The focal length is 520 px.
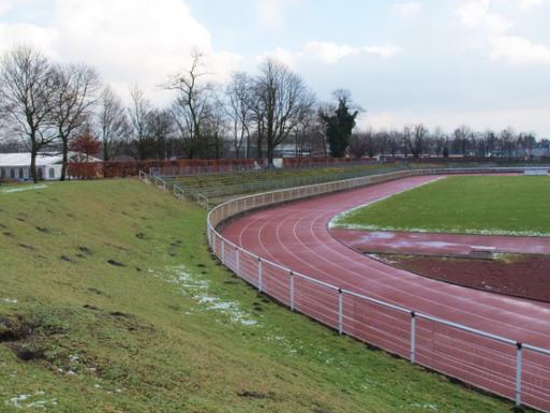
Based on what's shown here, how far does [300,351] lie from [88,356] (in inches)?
199

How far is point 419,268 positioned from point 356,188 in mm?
45949

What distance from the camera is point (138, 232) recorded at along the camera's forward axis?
27192 mm

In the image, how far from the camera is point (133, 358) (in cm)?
796

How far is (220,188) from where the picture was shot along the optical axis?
5190cm

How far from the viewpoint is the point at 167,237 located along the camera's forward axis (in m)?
27.3

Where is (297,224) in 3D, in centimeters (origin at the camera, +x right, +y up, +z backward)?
(156, -126, -3608)

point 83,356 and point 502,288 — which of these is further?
point 502,288

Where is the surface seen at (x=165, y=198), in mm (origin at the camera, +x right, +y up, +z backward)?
(-8891, 612, -42247)

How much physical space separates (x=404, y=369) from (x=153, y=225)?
73.0ft

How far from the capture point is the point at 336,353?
455 inches

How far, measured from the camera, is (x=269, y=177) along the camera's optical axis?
68051 millimetres

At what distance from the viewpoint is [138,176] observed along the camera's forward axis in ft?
161

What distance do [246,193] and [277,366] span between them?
141 feet

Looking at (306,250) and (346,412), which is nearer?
(346,412)

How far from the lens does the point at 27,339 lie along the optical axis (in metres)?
8.16

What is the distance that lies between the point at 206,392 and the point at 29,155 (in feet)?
257

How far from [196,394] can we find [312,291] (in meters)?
9.93

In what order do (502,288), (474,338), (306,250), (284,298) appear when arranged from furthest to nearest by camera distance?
(306,250)
(502,288)
(284,298)
(474,338)

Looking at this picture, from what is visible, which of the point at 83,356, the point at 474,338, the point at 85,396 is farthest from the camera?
the point at 474,338

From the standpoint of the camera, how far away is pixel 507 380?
34.0 ft

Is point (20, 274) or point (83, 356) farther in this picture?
point (20, 274)

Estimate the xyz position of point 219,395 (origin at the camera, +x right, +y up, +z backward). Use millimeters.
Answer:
(-767, -2593, -7215)
